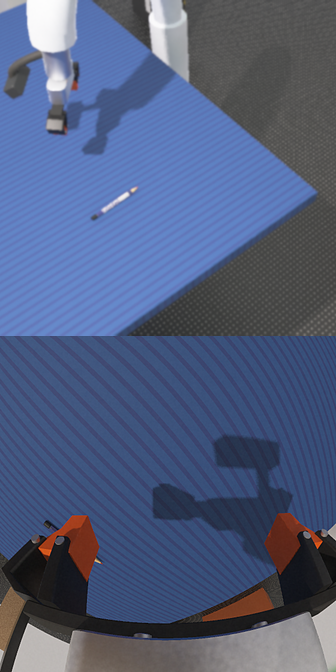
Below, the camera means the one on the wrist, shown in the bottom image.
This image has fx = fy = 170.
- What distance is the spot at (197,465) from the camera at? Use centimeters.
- 17.0 cm
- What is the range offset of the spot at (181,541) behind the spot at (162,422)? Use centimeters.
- 6.9 cm
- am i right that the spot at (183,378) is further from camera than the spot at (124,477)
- no
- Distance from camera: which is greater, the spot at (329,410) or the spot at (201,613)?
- the spot at (201,613)
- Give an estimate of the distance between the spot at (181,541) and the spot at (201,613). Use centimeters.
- 204.1 cm
